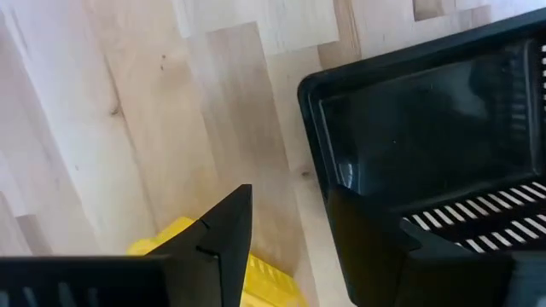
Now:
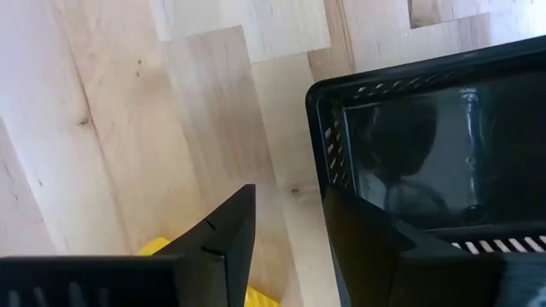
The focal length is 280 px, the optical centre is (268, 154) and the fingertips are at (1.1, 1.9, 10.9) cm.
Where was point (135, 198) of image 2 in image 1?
[160, 181]
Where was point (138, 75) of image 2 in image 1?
[162, 69]
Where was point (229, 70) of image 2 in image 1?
[245, 62]
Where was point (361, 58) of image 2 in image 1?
[367, 49]
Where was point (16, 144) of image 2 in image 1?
[56, 133]
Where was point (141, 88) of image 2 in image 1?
[165, 80]
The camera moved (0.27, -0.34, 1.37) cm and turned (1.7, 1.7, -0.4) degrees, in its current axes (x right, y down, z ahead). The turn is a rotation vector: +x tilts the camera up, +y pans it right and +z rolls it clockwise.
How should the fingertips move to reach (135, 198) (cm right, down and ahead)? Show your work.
Match in image 1: (160, 181)
Lens distortion: small
With the camera's turn undone = (160, 181) rotated by (-1.7, -1.7, 0.4) degrees = (150, 189)
Shift in x = 150 - 135 = 15 px
Pixels from centre = 150 - 268 = -118 px
Depth = (focal length × move right - pixels from centre × move ahead) / shift = (280 × 0.27 - (-118) × 1.37) / 15 = (75.6 - (-161.66)) / 15 = 237.26 / 15 = 15.8 cm
Right of the camera = (x - centre x) × depth / focal length = (135 - 268) × 15.8 / 280 = -7.5 cm
Down from the camera = (y - centre y) × depth / focal length = (198 - 154) × 15.8 / 280 = 2.5 cm
From the fingertips = (right, down, depth) - fingertips = (-7.5, 2.5, 15.8) - (1.1, 1.9, 10.9) = (-8.6, 0.6, 4.9) cm
Between the fingers? no
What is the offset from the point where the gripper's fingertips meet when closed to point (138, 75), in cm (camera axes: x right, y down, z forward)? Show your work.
Match in image 1: (162, 69)
Lens distortion: small
With the camera's turn undone = (162, 69) rotated by (-1.7, -1.7, 0.4) degrees = (154, 76)
Shift in x = 154 - 138 = 16 px
Pixels from centre = 154 - 268 = -114 px
Depth = (focal length × move right - pixels from centre × move ahead) / shift = (280 × 0.27 - (-114) × 1.37) / 16 = (75.6 - (-156.18)) / 16 = 231.78 / 16 = 14.5 cm
Right of the camera = (x - centre x) × depth / focal length = (138 - 268) × 14.5 / 280 = -6.7 cm
Down from the camera = (y - centre y) × depth / focal length = (75 - 154) × 14.5 / 280 = -4.1 cm
From the fingertips = (right, down, depth) - fingertips = (-6.7, -4.1, 14.5) - (1.1, 1.9, 10.9) = (-7.8, -6.0, 3.6) cm
Between the fingers? no
